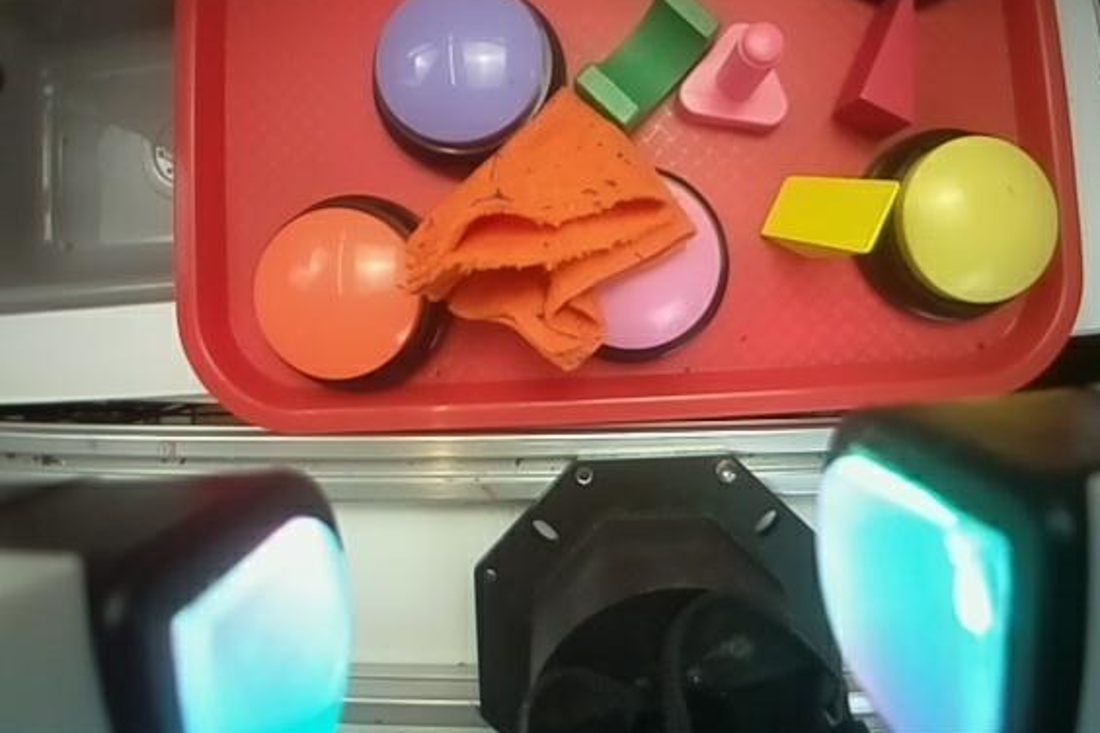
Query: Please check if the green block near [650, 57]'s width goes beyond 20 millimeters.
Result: Yes
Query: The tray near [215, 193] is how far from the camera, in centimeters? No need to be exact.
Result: 29 centimeters
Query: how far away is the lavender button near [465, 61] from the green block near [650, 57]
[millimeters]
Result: 81 millimeters
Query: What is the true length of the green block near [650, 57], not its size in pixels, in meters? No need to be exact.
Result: 0.06 meters
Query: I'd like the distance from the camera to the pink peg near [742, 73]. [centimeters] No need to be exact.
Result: 26 centimeters
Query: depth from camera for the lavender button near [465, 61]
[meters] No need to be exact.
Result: 0.27 meters
